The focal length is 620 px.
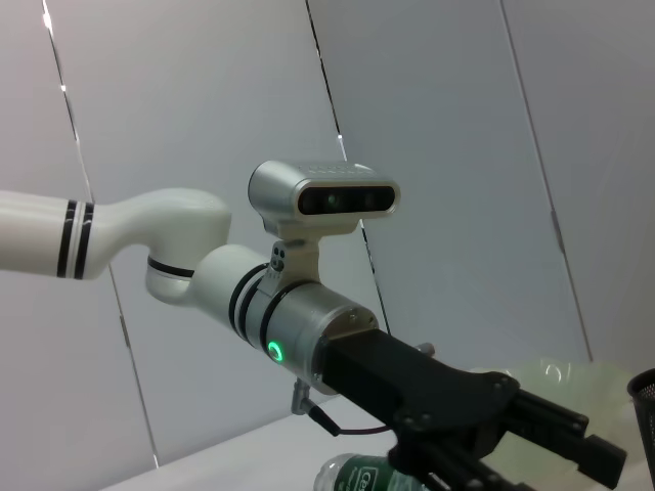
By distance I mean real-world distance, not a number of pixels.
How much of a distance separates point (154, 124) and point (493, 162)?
484 millimetres

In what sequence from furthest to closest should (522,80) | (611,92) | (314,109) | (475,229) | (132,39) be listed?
(314,109) → (132,39) → (475,229) → (522,80) → (611,92)

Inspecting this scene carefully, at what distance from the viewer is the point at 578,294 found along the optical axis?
0.67 metres

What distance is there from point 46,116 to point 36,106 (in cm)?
1.7

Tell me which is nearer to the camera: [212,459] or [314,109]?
[212,459]

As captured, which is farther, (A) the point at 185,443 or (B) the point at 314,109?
(B) the point at 314,109

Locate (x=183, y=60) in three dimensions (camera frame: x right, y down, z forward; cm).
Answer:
(-22.4, -27.7, 92.8)

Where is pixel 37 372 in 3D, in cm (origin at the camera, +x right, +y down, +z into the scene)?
(-38.1, 16.2, 80.3)

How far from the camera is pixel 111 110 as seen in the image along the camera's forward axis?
87.7 cm

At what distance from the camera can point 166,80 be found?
914 mm

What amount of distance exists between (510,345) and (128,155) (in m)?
0.58

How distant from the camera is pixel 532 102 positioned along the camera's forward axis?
667 millimetres

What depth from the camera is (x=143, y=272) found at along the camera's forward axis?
34.41 inches

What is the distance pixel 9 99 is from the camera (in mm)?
821

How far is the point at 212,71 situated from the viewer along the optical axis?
945 millimetres

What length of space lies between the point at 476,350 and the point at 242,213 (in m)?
0.40

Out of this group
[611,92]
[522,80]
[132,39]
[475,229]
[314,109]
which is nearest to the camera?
[611,92]

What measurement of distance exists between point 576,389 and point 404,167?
1.299 feet

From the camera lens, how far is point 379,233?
3.248ft

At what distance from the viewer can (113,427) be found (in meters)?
0.84

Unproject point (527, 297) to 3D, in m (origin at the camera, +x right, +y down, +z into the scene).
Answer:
(0.229, 0.060, 0.738)

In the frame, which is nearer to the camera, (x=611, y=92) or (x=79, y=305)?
(x=611, y=92)

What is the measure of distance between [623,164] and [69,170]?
681mm
